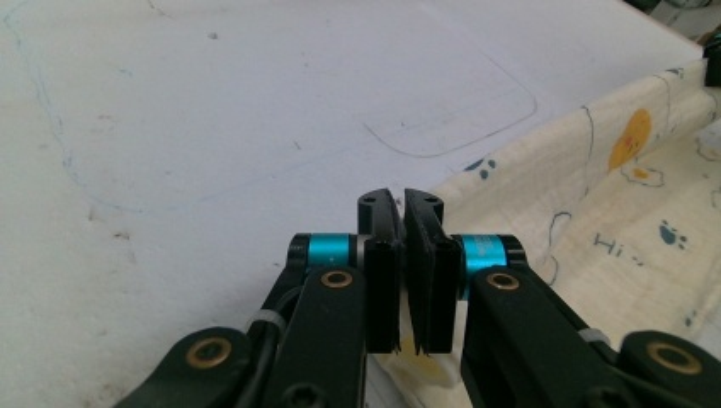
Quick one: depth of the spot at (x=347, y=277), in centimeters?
7.1 centimeters.
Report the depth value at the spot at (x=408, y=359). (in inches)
4.0 inches.
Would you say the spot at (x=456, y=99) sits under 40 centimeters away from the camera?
Yes.
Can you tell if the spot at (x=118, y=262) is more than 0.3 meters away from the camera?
No.
